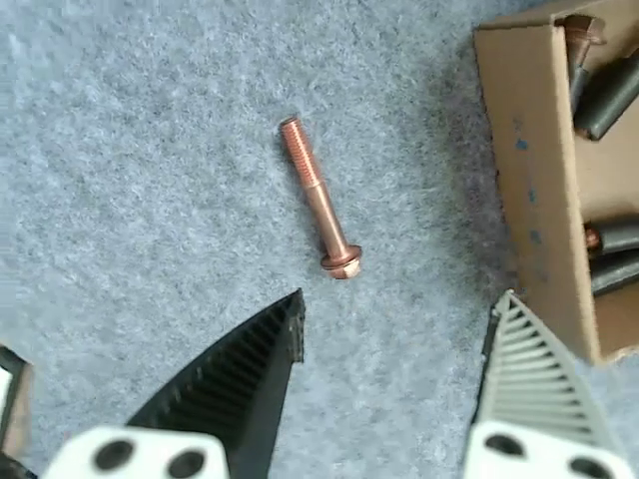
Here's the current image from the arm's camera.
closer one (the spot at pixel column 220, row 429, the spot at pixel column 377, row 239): the spot at pixel column 220, row 429
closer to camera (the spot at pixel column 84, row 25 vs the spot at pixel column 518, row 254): the spot at pixel column 84, row 25
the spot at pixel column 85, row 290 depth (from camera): 21cm
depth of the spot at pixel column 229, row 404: 9cm
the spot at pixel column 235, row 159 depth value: 20cm
